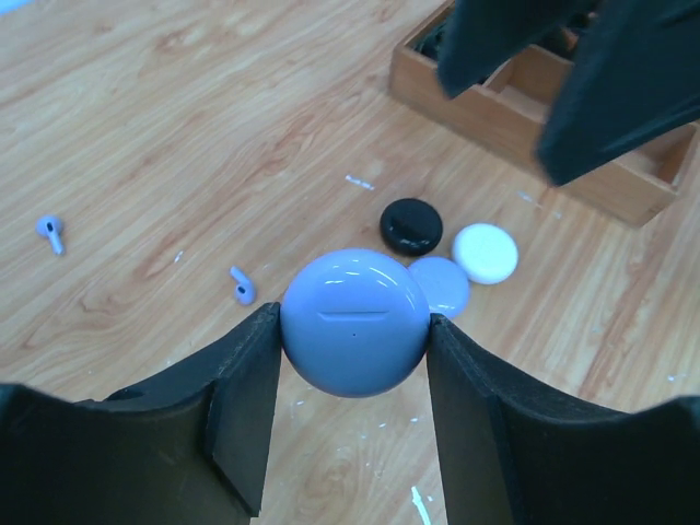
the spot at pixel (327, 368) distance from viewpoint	134 millimeters
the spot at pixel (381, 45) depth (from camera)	454 millimeters
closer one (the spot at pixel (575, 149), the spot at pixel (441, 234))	the spot at pixel (575, 149)
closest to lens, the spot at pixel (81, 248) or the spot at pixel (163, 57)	the spot at pixel (81, 248)
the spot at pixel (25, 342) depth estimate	281 millimeters
